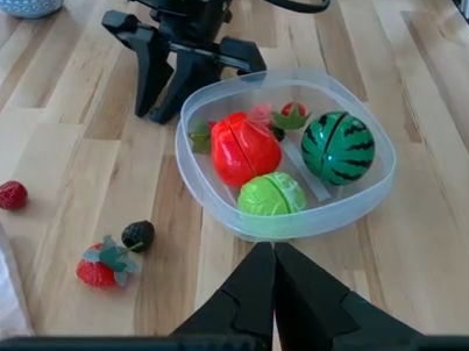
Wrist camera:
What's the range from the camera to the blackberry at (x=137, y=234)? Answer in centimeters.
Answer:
29.4 cm from the camera.
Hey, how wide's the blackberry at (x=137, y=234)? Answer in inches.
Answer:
1.0 in
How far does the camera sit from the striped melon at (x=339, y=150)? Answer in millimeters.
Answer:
Roughly 301 mm from the viewpoint.
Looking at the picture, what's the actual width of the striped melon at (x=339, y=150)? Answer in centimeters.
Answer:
Best guess: 6.0 cm.
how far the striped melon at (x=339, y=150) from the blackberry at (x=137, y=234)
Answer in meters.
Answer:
My estimate is 0.172 m.
